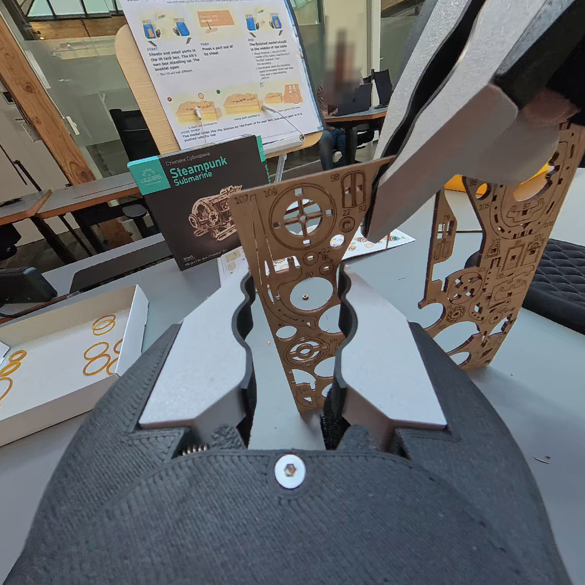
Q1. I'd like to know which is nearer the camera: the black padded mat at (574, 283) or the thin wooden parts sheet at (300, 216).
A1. thin wooden parts sheet

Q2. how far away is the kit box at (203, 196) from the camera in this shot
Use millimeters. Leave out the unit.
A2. 412

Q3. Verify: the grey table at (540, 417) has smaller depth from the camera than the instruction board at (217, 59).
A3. Yes.

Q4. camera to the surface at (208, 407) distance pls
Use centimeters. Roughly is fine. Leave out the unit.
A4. 7

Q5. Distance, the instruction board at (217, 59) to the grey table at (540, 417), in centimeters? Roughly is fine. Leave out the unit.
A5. 65

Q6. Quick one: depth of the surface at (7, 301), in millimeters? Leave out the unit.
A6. 465

